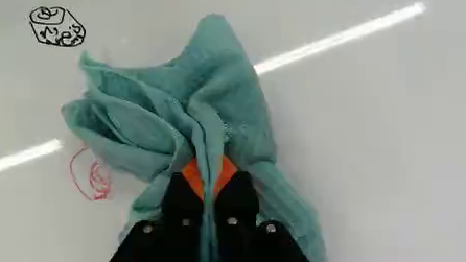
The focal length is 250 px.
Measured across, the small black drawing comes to 6 cm.
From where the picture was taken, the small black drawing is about 27 cm away.
